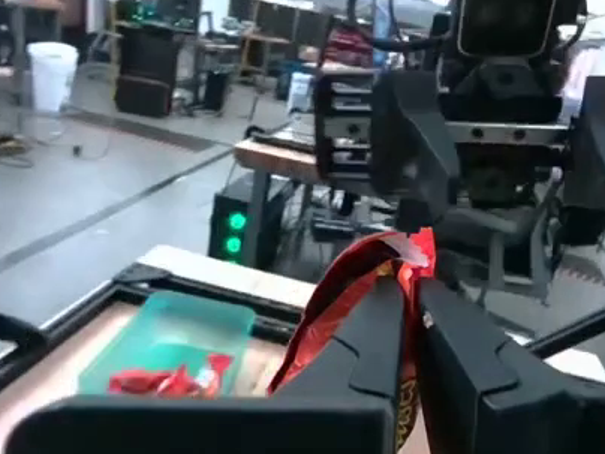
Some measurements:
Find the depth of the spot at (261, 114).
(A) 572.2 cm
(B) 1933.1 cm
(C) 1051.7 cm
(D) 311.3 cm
(A)
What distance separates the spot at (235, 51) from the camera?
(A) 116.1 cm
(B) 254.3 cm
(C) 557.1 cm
(C)
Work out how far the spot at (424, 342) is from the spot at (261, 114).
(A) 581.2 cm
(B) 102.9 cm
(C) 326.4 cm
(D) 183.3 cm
(A)
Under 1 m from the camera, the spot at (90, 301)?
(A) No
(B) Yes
(B)
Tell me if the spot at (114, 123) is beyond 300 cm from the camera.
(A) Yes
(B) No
(A)
